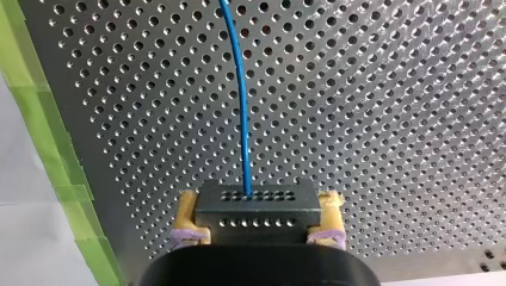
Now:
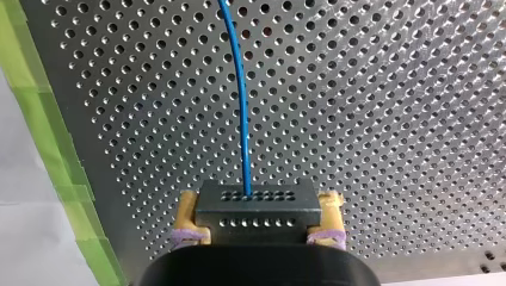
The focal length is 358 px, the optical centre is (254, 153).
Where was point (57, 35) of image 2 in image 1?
[55, 34]
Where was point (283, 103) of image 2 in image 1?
[282, 101]
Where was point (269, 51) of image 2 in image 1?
[267, 50]
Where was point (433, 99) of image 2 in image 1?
[433, 98]
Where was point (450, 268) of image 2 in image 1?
[450, 267]
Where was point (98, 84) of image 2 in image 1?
[97, 82]
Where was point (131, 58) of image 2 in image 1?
[130, 57]
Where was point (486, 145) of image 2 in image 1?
[485, 144]
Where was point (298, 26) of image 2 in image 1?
[297, 25]
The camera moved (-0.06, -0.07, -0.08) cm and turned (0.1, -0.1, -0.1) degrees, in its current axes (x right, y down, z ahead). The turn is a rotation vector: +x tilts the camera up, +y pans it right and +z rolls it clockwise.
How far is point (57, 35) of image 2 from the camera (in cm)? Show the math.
In image 1: (55, 34)
Lens distortion: small
With the camera's turn undone = (55, 34) rotated by (-0.1, 0.1, 0.1) degrees = (56, 34)
Disparity in x = 56 - 57 = -1 px, too small to triangulate
Depth ~ 33.2 cm
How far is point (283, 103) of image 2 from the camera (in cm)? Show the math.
In image 1: (282, 101)
Lens distortion: small
With the camera's turn undone = (282, 101) rotated by (-0.1, 0.1, 0.1) degrees = (283, 102)
Disparity in y = 102 - 103 = -1 px, too small to triangulate
Depth ~ 37.5 cm
